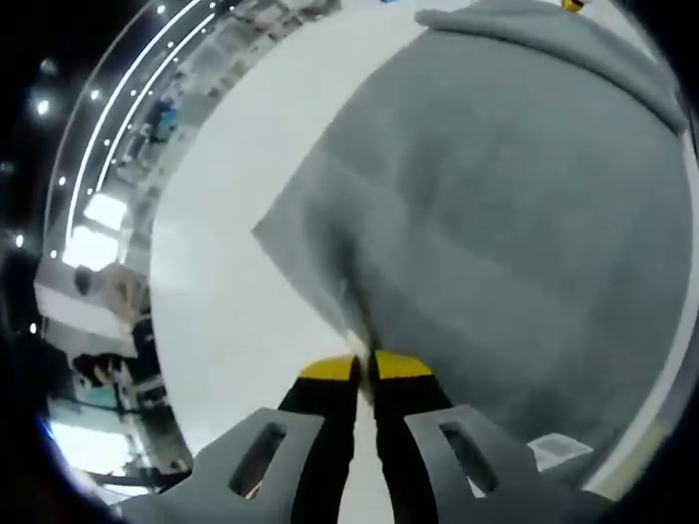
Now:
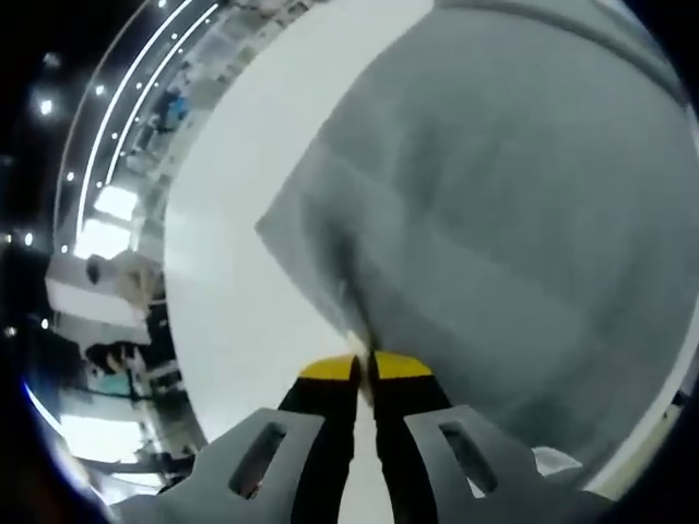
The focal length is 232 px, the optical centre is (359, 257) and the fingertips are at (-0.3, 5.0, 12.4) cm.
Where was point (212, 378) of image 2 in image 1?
[198, 391]
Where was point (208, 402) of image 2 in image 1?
[192, 416]
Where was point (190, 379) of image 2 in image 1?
[176, 393]
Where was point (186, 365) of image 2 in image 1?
[171, 379]
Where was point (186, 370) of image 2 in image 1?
[170, 385]
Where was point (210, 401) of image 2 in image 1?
[194, 415]
